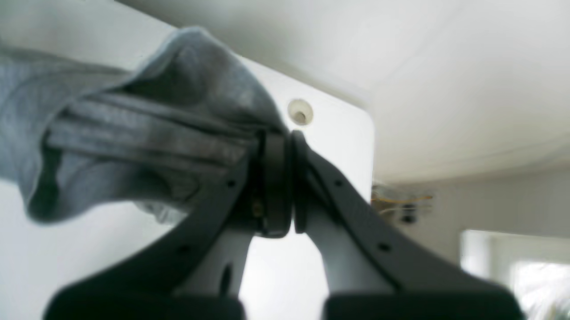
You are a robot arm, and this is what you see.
From the camera, how far is pixel (41, 36)? -> 0.356 meters
From the camera, how far is pixel (322, 56)? -> 0.577 meters
From the camera, how far is pixel (99, 49)? -> 0.387 meters
From the camera, how far is pixel (209, 234)? -> 0.063 meters
From the camera, how far is pixel (371, 302)? -> 0.037 meters
